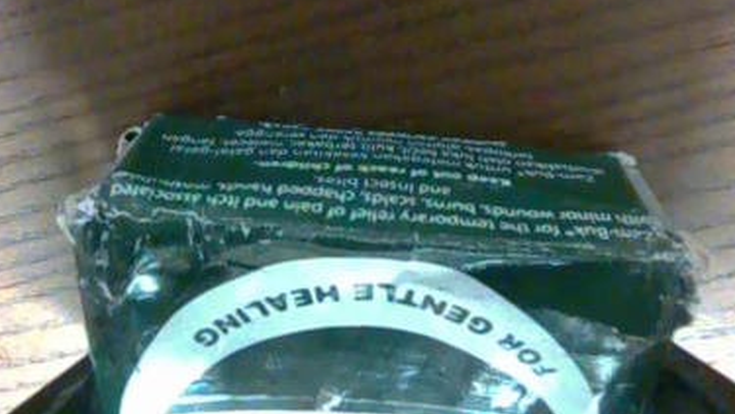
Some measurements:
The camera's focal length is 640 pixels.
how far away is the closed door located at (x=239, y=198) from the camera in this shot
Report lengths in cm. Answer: Closed door not visible
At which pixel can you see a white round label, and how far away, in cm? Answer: (x=359, y=371), 7 cm
